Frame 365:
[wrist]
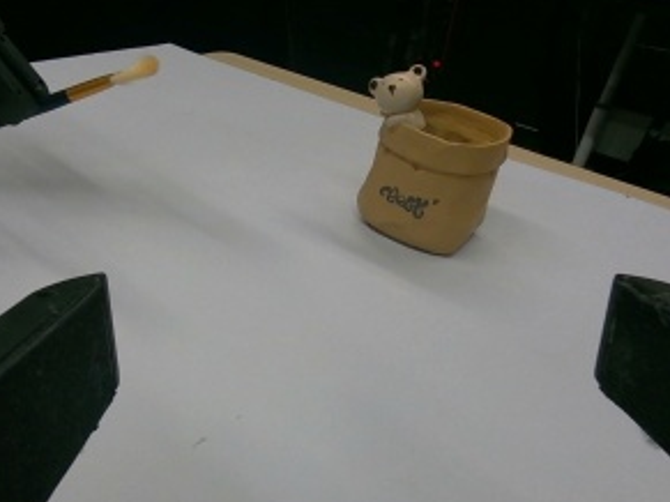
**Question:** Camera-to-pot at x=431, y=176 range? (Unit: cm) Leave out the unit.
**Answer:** 29.5

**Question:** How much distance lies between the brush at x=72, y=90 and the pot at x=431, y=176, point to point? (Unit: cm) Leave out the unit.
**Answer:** 20.4

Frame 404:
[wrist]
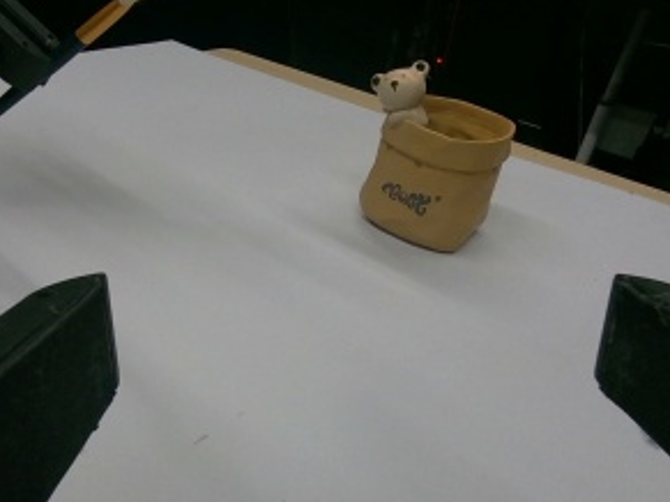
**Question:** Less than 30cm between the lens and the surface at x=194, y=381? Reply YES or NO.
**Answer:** YES

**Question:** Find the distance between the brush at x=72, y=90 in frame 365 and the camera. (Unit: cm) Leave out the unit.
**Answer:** 26.2

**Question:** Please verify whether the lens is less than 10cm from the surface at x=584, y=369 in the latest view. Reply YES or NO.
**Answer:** NO

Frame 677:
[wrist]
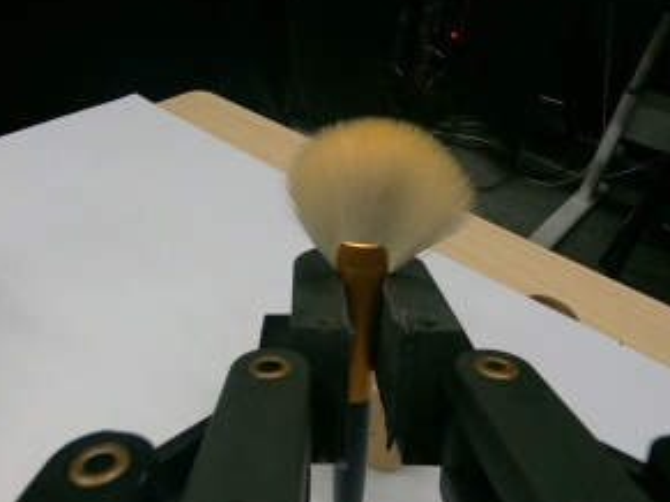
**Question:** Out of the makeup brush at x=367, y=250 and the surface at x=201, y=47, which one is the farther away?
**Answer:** surface at x=201, y=47

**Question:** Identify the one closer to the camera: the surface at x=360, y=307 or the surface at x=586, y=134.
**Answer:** surface at x=360, y=307

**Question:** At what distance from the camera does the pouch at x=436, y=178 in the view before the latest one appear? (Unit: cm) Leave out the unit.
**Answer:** 29.5

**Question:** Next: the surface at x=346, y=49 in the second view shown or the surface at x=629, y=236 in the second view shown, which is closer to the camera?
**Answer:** surface at x=629, y=236 in the second view shown

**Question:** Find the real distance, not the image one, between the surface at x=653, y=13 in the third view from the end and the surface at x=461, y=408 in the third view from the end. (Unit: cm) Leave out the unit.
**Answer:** 100.5

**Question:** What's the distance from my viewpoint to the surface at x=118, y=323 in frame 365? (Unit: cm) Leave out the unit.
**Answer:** 24.6

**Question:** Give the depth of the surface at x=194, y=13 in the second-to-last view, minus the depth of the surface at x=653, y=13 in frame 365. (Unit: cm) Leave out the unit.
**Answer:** 44.5

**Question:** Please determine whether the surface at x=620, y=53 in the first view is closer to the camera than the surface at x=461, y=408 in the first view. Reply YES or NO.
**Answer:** NO

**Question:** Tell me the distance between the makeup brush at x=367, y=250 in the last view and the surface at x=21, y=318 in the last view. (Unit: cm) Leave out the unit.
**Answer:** 34.6

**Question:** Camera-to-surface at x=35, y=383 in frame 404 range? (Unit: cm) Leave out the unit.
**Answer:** 6.2

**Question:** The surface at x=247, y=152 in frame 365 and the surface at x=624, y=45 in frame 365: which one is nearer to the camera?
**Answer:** surface at x=247, y=152 in frame 365

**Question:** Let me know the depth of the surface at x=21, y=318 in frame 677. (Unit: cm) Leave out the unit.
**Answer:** 34.5

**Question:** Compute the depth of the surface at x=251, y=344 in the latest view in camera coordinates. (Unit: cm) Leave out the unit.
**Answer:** 34.3

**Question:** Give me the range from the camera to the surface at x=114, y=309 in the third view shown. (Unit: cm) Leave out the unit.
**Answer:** 35.9

